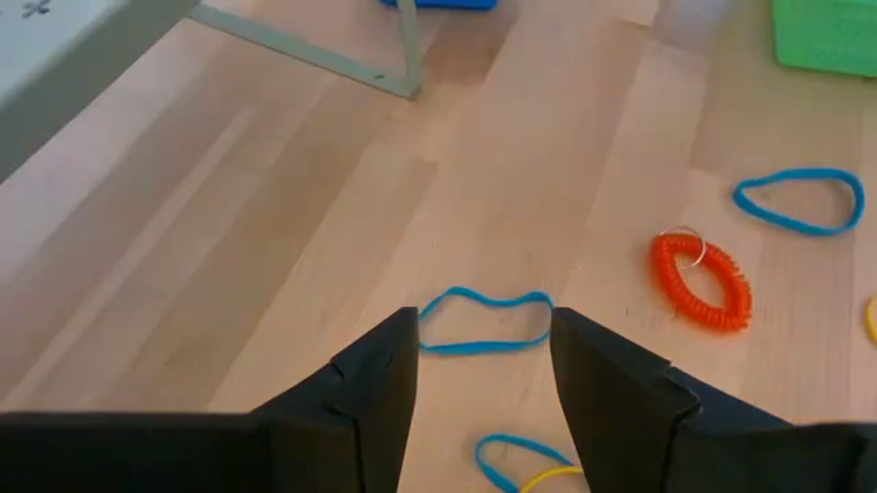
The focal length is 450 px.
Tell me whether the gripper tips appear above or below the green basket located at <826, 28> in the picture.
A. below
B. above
A
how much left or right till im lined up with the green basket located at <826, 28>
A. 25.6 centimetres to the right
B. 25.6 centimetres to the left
A
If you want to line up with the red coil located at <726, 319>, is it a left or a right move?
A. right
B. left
A
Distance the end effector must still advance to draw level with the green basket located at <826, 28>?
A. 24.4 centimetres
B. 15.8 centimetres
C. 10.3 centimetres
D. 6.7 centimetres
A
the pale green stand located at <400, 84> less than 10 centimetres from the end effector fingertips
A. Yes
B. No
B
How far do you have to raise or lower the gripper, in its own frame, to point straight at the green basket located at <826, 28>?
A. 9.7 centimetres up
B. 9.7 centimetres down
A
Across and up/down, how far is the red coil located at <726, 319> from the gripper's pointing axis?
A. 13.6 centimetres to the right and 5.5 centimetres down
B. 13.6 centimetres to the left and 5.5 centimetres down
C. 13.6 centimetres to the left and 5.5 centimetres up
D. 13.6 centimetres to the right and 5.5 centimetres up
A
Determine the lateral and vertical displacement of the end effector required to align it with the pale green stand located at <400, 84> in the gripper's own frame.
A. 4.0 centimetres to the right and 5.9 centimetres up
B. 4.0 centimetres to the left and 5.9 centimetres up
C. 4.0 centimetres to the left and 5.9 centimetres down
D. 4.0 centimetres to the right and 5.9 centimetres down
B
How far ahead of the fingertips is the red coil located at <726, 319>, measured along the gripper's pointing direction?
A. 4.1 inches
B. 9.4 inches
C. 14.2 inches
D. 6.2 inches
A
